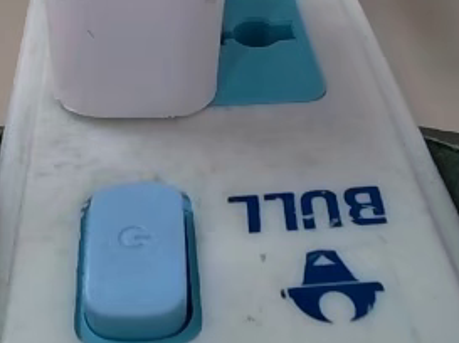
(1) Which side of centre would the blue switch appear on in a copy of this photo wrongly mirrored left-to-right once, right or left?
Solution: Right.
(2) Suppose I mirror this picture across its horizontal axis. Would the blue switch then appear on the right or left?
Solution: Left.
